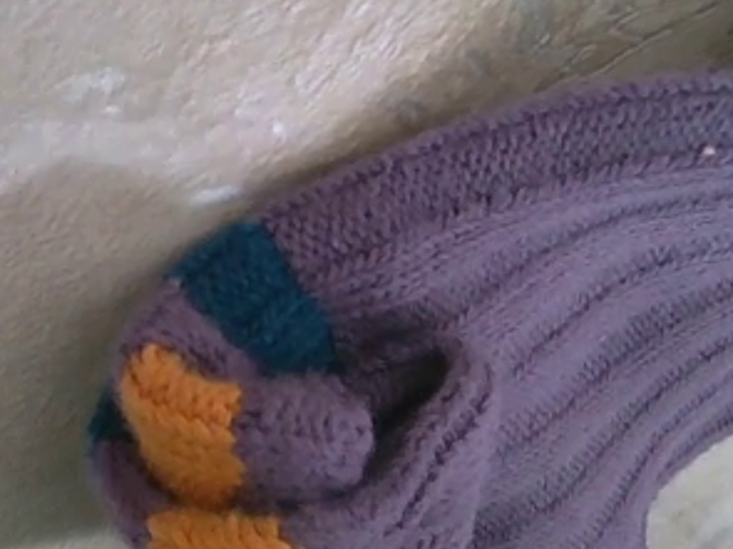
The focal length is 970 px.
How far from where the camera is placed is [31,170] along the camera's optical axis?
71mm

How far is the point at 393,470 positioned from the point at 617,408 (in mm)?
55

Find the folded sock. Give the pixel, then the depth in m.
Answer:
[614,289], 0.112 m

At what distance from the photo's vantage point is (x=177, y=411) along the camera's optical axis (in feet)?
0.244

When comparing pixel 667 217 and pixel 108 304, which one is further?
pixel 667 217

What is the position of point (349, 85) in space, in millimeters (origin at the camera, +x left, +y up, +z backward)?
(2, 17, -87)

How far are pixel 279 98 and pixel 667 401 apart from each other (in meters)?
0.079

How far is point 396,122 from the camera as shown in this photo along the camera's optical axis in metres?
0.093

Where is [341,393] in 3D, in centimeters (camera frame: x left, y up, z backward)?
(0.2, -1.0, -8.3)

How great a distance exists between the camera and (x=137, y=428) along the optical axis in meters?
0.076

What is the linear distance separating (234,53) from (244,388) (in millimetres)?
27

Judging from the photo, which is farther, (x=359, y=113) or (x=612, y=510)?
(x=612, y=510)

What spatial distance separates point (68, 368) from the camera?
0.083 meters

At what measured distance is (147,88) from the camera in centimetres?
7.4

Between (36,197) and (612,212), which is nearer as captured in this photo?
(36,197)

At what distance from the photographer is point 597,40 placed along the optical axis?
107 millimetres

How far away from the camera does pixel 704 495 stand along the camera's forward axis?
0.681 feet

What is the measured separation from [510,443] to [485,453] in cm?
2.5
